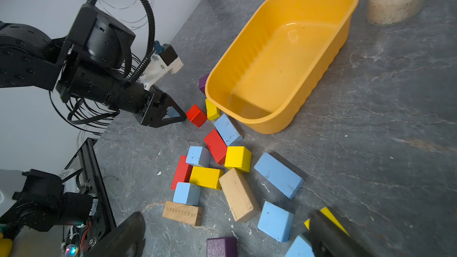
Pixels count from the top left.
1. Give me the depth of the blue cube seen at 275,218. A rough figure will do.
approximately 8 in
2. To grab the blue cube seen at 275,218, do I steer left or right?
right
3. Which way and how far, on each of its three axes, should the hand travel to reach the purple cube seen at 221,247? A rough figure will do.
0 in to the left, 5 in down, 2 in forward
